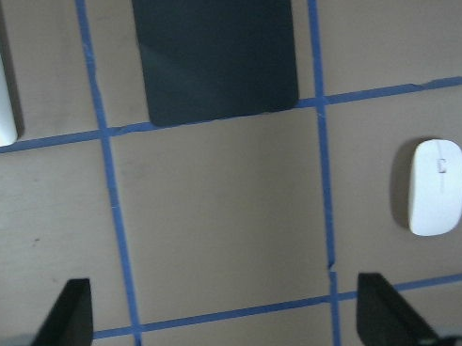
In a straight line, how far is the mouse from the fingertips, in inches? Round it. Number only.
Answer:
17
